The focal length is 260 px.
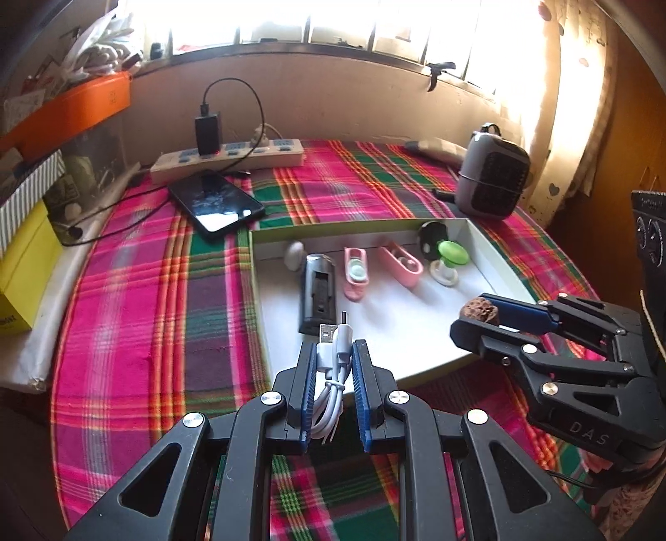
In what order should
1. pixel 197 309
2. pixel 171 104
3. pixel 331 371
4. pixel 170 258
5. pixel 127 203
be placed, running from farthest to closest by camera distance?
pixel 171 104 > pixel 127 203 > pixel 170 258 > pixel 197 309 > pixel 331 371

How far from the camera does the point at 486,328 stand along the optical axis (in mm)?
115

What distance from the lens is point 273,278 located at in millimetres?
217

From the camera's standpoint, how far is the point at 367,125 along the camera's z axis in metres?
0.512

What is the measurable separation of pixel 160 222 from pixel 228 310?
171 millimetres

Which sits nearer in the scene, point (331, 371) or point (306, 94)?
point (331, 371)

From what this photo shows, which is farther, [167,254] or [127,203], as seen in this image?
[127,203]

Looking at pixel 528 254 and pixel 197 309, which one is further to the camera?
pixel 528 254

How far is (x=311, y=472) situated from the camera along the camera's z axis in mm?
124

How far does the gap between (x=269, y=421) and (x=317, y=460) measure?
87 mm

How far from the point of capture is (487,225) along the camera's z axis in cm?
33.8

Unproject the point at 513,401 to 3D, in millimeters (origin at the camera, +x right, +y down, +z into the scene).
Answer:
(153, 101, 161)

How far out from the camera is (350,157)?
1.433 ft

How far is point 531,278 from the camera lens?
0.270m

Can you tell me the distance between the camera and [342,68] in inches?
15.65

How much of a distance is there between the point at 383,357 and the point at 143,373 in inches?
7.16

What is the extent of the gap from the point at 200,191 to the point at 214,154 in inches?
3.88

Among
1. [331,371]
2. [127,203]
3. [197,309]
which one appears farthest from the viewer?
[127,203]

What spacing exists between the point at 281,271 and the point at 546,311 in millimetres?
207

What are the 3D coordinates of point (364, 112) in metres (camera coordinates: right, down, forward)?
(0.072, -0.387, 0.485)

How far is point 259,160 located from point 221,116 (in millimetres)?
194

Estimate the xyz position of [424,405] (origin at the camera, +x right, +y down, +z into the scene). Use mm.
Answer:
(30, 40, 74)

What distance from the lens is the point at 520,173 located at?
284 millimetres
